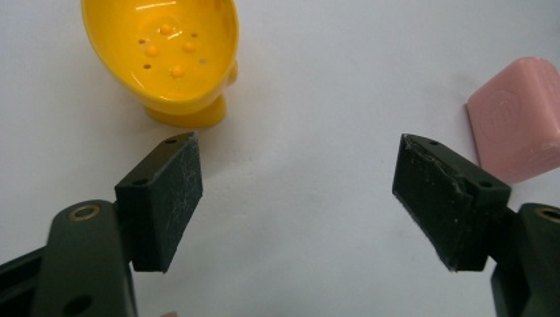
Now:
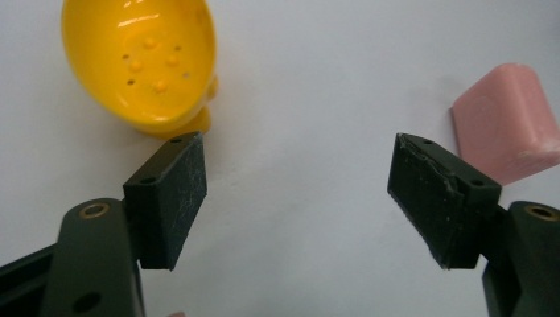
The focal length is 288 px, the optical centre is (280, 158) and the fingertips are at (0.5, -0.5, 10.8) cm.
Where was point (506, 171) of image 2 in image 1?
[529, 163]
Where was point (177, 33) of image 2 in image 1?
[194, 20]
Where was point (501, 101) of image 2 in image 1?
[521, 93]
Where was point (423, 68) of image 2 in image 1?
[436, 64]
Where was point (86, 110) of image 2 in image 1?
[99, 95]
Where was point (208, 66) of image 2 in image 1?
[227, 51]
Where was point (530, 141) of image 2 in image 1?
[554, 133]
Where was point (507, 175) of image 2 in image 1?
[530, 168]
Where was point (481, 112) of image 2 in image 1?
[499, 106]
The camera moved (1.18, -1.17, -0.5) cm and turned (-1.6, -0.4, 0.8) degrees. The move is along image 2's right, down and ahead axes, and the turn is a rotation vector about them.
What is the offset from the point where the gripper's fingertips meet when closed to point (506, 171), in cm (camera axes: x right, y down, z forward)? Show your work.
Same point in image 1: (529, 163)
Lens distortion: small
Without the rotation = (529, 163) rotated by (1.6, 0.4, -0.8) degrees = (533, 151)
Shift in x = 533 − 506 = 27 px
Pixels from centre = 533 − 280 = 253 px
Depth = (focal length × move right − pixels from centre × move ahead) ÷ shift = (288 × 1.18 − 253 × (-0.5)) ÷ 27 = (339.84 − (-126.5)) ÷ 27 = 466.34 ÷ 27 = 17.3 cm
Right of the camera ≈ 13.8 cm
Down from the camera ≈ 0.7 cm
From the fingertips = (right, down, depth) − fingertips = (13.8, 0.7, 17.3) − (0.5, -0.5, 10.8) = (13.3, 1.2, 6.5) cm
Between the fingers? no
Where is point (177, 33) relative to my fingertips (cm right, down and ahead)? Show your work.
Same point in image 1: (194, 20)
Lens distortion: small
Without the rotation = (194, 20) rotated by (1.6, 0.4, -0.8) degrees = (193, 12)
Shift in y = 12 − 33 = -21 px
Pixels from centre = 12 − 158 = -146 px
Depth = (focal length × move down − pixels from centre × move ahead) ÷ shift = (288 × (-1.17) − (-146) × (-0.5)) ÷ (-21) = (-336.96 − 73) ÷ (-21) = -409.96 ÷ (-21) = 19.5 cm
Right of the camera = (x − centre x) × depth ÷ focal length = (177 − 280) × 19.5 ÷ 288 = -7.0 cm
Down from the camera = (y − centre y) × depth ÷ focal length = (33 − 158) × 19.5 ÷ 288 = -8.5 cm
From the fingertips = (right, down, depth) − fingertips = (-7.0, -8.5, 19.5) − (0.5, -0.5, 10.8) = (-7.5, -8.0, 8.7) cm
Between the fingers? no
